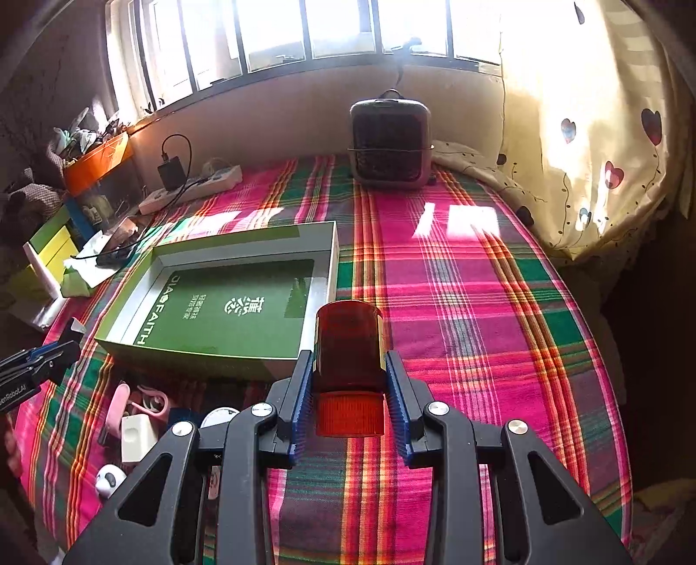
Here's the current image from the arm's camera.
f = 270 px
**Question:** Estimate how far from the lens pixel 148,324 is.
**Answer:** around 0.231 meters

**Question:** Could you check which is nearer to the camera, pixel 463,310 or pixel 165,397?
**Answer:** pixel 165,397

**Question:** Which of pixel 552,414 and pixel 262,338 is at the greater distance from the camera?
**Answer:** pixel 262,338

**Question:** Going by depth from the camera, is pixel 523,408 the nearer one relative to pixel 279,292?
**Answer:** yes

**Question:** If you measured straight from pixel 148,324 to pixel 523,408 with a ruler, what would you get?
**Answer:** around 0.352 meters

